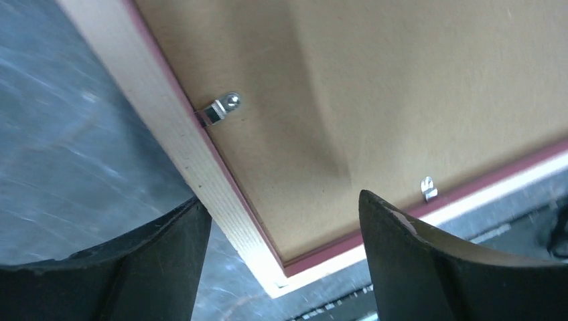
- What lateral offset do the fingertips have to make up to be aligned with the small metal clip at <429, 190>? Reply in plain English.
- 9.7 centimeters to the right.
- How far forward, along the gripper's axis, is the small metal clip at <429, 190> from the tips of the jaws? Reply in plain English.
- About 2.8 centimeters along the axis.
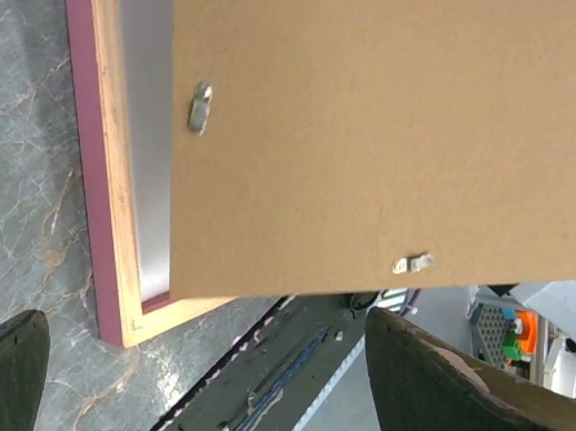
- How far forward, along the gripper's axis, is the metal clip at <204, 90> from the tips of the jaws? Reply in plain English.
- About 13.9 centimeters along the axis.
